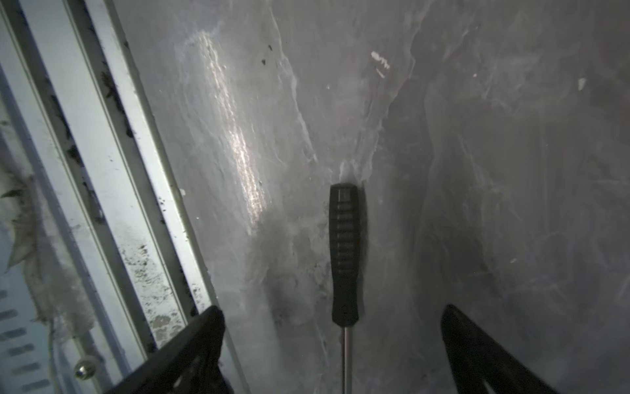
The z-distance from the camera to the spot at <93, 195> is 121 mm.
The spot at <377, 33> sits 115 mm from the camera.
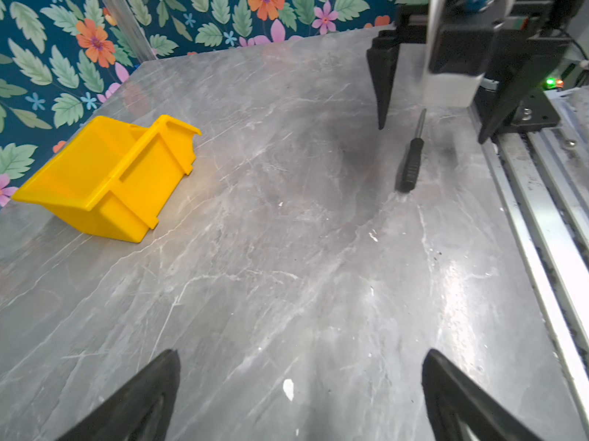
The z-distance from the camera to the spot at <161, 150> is 330 mm.
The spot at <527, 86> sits 186 mm from the camera.
